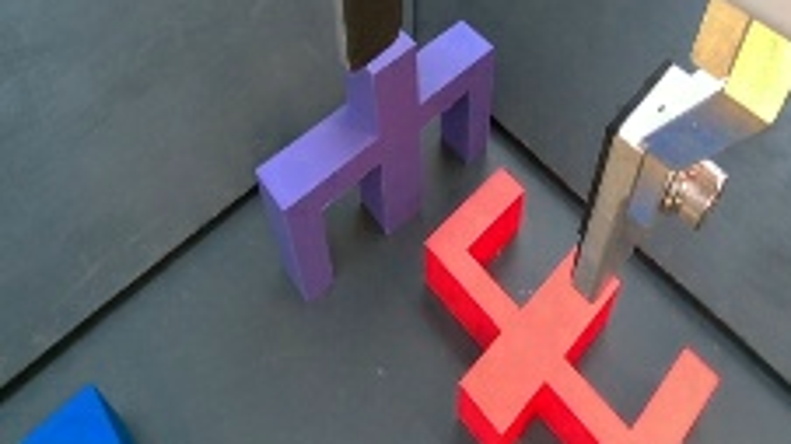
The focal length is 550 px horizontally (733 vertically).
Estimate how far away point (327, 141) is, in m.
0.308
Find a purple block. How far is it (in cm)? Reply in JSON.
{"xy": [372, 145], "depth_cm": 30.9}
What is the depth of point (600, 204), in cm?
12.7
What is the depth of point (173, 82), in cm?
34.3
